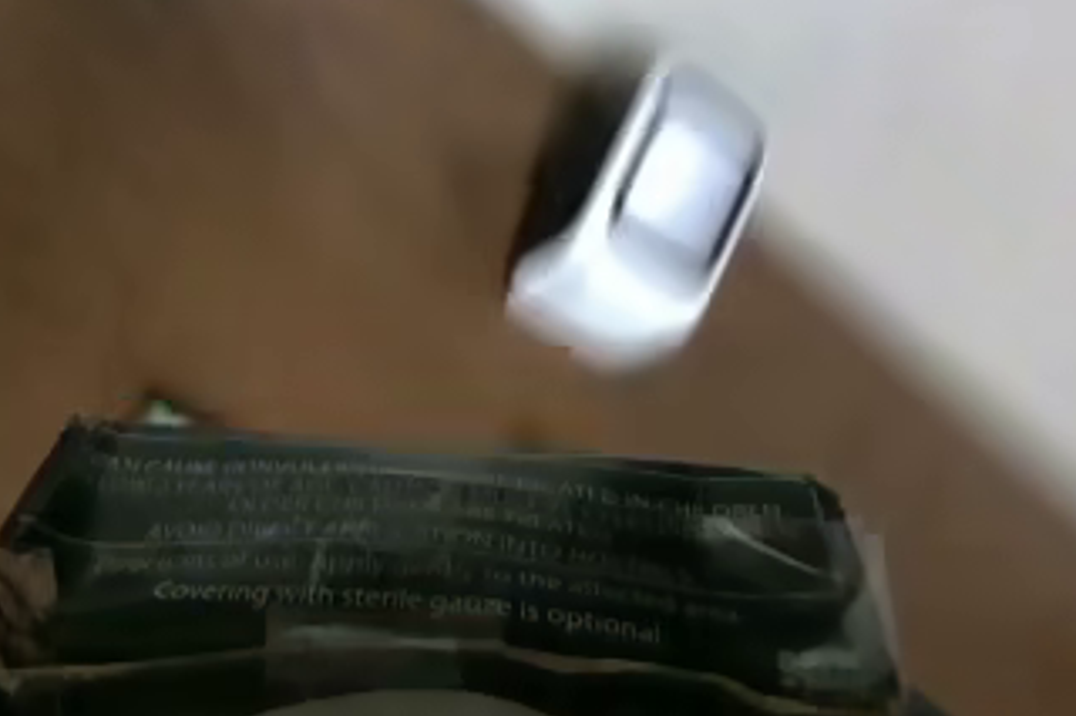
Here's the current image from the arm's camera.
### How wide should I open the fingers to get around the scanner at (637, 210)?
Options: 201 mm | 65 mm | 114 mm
114 mm

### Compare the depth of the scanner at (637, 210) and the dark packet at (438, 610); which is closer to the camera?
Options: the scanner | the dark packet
the dark packet

